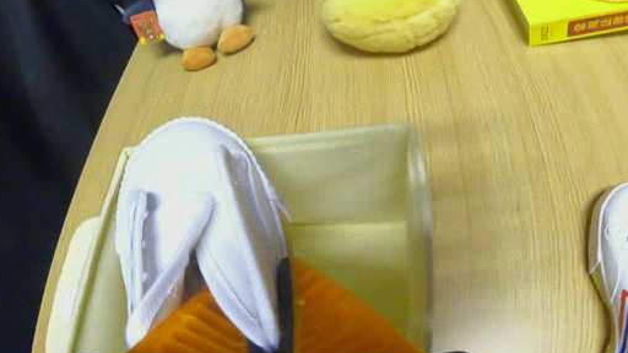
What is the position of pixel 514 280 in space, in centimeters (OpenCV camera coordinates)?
(17.3, 11.1, 31.0)

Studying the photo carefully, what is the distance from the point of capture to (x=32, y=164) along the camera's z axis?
757 mm

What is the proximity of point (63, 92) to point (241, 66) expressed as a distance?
1.883 feet

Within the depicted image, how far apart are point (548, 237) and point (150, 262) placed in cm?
32.7

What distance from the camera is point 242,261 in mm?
124

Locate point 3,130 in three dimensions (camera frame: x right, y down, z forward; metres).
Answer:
(-0.663, -0.078, 0.676)

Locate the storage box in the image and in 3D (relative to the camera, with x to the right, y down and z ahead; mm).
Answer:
[385, 182], at (45, 5, 252)

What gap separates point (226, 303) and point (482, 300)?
27.2 cm

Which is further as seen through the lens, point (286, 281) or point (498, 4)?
point (498, 4)

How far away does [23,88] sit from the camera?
0.72m

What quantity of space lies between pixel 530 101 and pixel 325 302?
35.9 cm

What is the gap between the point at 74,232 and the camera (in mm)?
445

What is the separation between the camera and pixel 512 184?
1.138 ft

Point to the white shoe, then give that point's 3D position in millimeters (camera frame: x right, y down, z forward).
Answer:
(195,218), at (-39, 17, 131)

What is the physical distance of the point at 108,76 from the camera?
891 millimetres

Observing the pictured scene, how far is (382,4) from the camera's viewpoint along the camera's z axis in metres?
0.36

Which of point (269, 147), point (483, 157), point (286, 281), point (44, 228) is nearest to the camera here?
point (286, 281)

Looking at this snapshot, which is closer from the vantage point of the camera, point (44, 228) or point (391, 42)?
point (391, 42)

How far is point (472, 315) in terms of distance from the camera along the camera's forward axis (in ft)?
1.01

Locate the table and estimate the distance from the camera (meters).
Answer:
(526, 157), 0.352 meters
